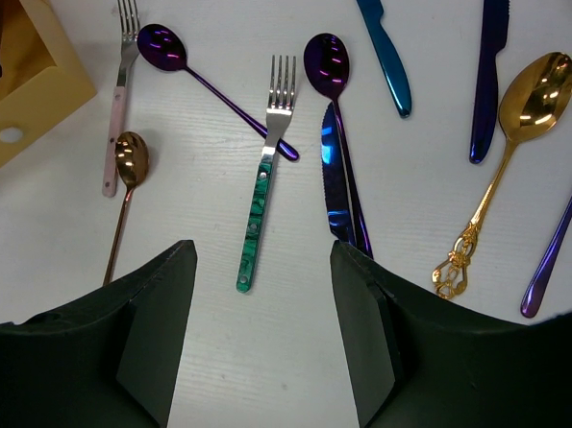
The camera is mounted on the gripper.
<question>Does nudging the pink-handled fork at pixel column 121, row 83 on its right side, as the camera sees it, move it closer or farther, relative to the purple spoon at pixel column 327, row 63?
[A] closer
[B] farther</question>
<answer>B</answer>
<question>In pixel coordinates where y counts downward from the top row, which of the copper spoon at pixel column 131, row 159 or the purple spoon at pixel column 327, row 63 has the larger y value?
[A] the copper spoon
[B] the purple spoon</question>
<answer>A</answer>
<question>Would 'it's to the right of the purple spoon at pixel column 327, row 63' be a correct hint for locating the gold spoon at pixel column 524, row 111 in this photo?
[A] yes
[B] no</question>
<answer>A</answer>
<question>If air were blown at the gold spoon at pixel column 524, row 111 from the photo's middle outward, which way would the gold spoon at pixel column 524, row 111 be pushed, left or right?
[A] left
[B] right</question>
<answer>B</answer>
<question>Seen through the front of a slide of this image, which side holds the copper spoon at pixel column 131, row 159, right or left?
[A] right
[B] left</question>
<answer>B</answer>
